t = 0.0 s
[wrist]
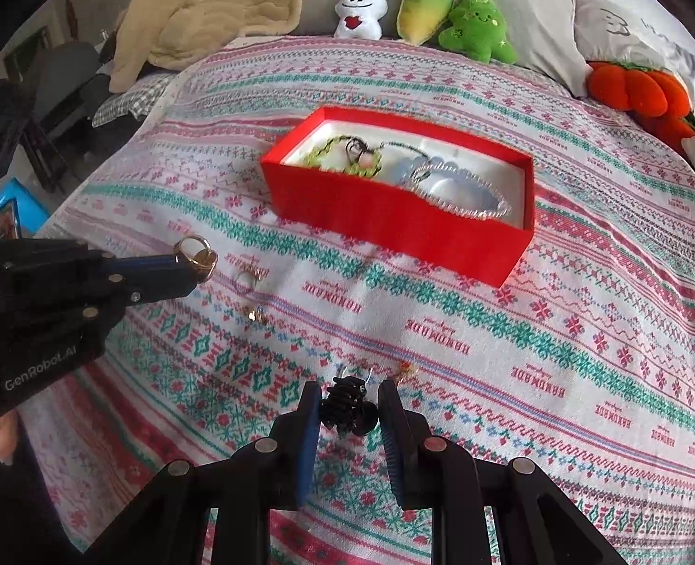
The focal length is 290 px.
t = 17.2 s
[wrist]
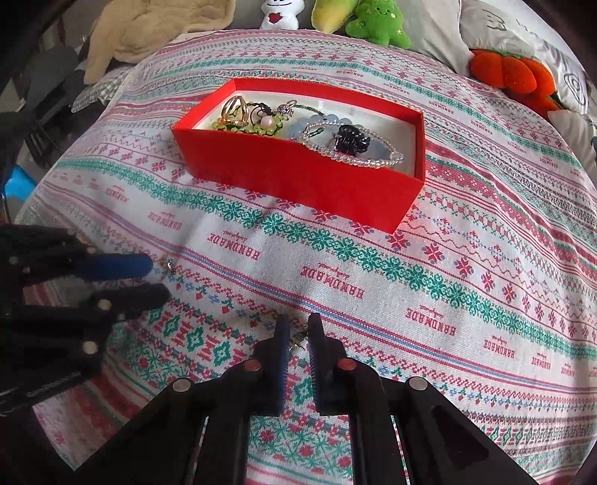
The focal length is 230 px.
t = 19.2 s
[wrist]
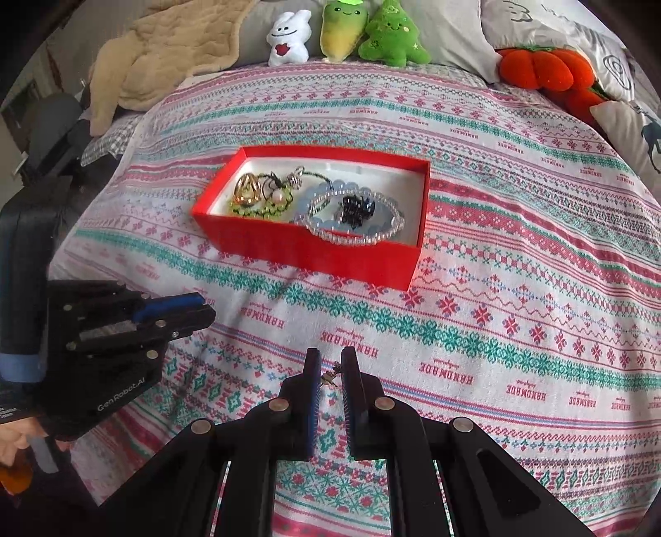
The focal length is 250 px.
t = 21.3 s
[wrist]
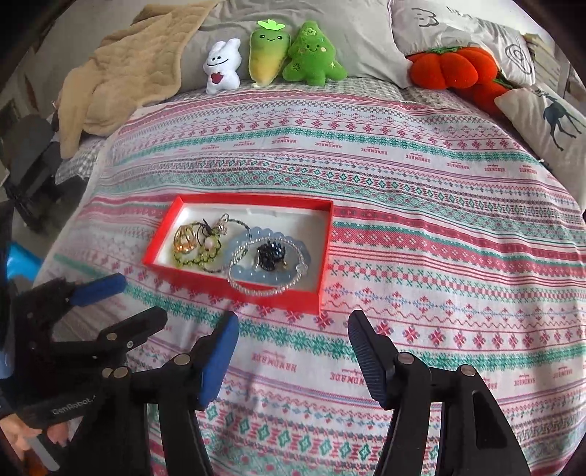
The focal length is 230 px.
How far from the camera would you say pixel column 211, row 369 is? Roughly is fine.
7 centimeters
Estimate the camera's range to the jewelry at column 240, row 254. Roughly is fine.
20 centimeters
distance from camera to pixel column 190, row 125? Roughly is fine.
39 centimeters
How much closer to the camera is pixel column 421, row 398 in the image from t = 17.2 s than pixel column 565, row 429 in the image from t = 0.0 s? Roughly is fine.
7 centimeters
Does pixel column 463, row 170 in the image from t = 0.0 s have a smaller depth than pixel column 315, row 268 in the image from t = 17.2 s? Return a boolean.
False
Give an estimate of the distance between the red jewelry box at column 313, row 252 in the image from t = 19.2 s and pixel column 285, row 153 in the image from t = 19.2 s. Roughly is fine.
11 centimeters
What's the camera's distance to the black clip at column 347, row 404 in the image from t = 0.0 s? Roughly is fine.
10 centimeters
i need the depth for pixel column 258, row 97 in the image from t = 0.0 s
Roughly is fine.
33 centimeters
